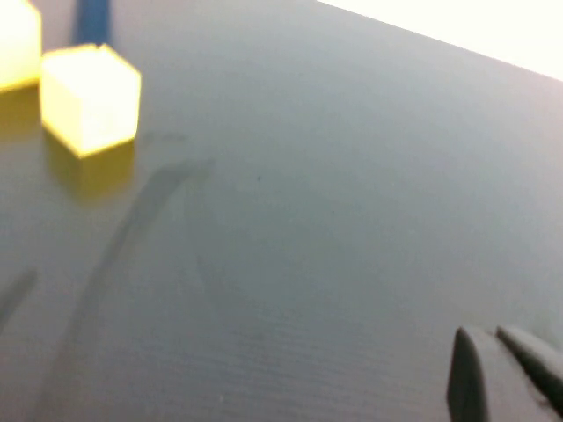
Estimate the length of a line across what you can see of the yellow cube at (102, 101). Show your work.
Real size ≈ 5.1 cm
Endpoints: (40, 101), (139, 101)
Size in pixels = 139 − 40 = 99 px
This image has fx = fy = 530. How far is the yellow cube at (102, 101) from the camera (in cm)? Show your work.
Depth = focal length × real size ÷ size in pixels = 530 × 5.1 ÷ 99 = 27.3 cm
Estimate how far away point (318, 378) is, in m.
0.224
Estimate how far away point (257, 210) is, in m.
0.292
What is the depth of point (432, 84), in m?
0.475
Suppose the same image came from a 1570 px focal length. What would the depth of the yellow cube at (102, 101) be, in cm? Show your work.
Depth = focal length × real size ÷ size in pixels = 1570 × 5.1 ÷ 99 = 80.9 cm
